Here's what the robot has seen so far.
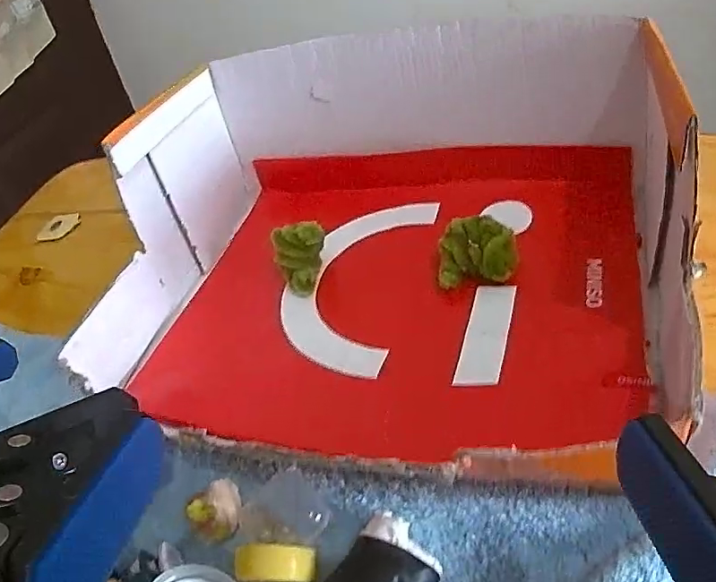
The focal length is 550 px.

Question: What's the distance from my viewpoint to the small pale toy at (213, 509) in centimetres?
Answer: 19.9

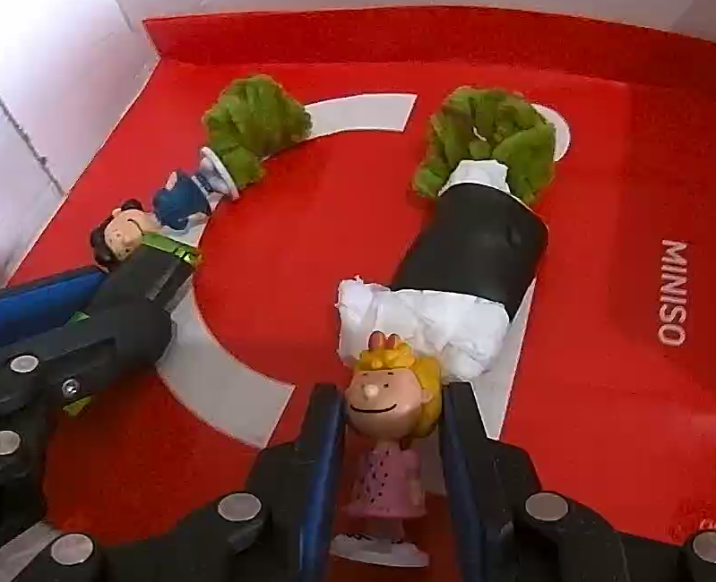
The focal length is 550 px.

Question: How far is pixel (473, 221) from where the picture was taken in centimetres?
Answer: 13.8

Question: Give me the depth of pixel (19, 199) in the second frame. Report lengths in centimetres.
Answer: 19.8

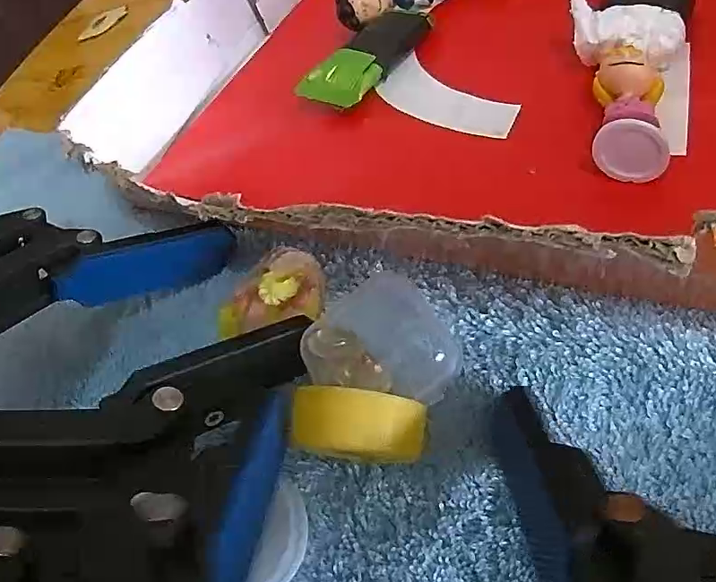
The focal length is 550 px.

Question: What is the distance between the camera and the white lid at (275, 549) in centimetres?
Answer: 12.2

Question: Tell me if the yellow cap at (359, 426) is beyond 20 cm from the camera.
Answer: no

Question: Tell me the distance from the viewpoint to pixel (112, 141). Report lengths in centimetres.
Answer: 19.7

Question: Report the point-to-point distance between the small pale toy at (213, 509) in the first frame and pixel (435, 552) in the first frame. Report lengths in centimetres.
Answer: 8.6

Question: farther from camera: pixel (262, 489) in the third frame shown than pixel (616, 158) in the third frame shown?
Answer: no

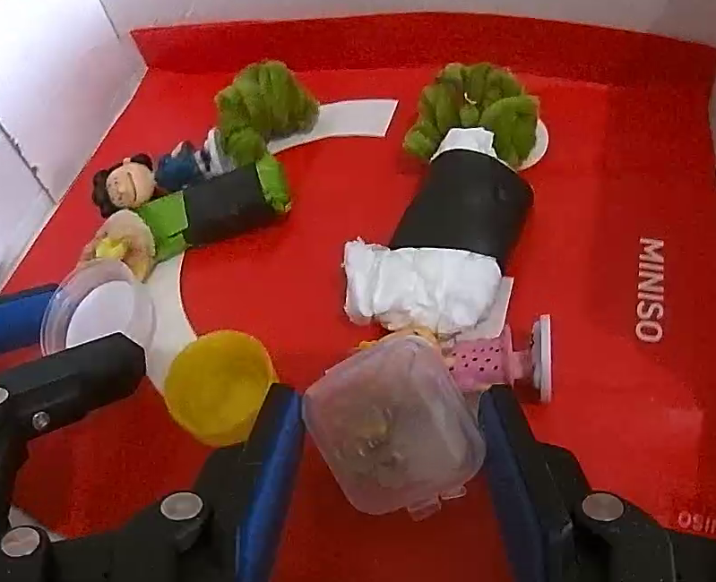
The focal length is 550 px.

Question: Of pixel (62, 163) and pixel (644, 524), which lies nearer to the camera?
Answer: pixel (644, 524)

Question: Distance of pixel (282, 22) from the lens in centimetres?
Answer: 20.2

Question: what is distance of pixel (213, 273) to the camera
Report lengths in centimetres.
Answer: 17.5

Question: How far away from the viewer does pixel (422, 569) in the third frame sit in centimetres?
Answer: 10.9

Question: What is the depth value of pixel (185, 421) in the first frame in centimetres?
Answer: 25.3

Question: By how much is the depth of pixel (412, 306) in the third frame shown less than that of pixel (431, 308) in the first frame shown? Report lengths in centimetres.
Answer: 14.9

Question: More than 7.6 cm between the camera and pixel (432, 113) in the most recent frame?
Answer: yes

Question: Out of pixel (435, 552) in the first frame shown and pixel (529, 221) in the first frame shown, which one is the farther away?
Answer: pixel (529, 221) in the first frame shown

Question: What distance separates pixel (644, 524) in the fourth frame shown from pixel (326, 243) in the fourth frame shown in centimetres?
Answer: 12.6

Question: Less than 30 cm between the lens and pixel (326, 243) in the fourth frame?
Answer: yes

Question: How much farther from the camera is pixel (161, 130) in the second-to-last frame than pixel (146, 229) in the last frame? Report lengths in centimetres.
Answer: 4.8

